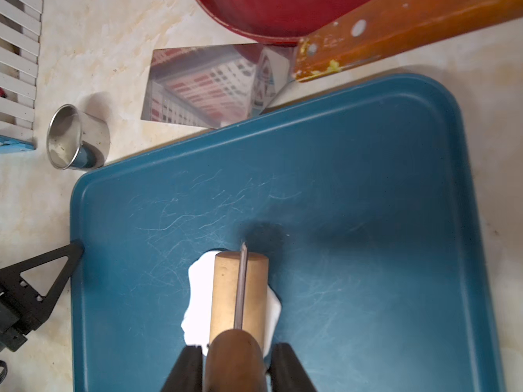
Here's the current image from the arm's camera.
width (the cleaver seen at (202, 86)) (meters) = 0.066
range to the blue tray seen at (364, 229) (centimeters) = 16.4
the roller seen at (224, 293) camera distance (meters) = 0.160
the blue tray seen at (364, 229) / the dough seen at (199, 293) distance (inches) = 5.0
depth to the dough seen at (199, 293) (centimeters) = 20.8
